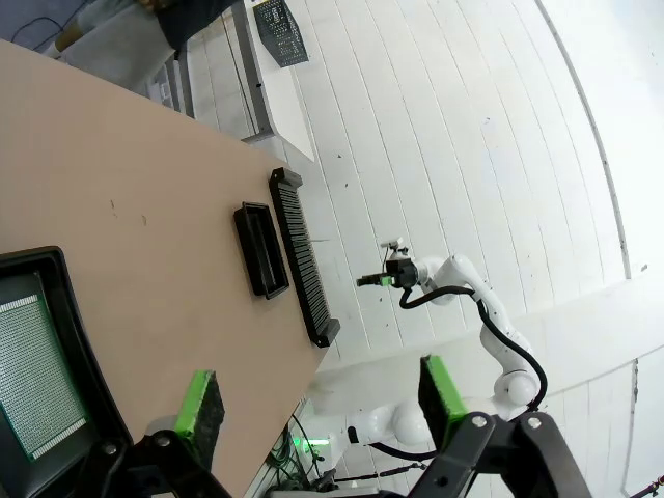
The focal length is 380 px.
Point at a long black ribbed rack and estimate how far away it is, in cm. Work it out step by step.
Location: (324, 327)
Endpoints: (281, 168), (327, 345)
Size in pixels = √((327 − 281)² + (345 − 168)²) = 183 px
Physical size ≈ 47.3 cm
Distance = focal length × physical size / size in pixels = 380 × 47.3 / 183 = 98.2 cm
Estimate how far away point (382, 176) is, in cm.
210.0
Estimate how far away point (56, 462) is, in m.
0.21
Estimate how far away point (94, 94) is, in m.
0.36
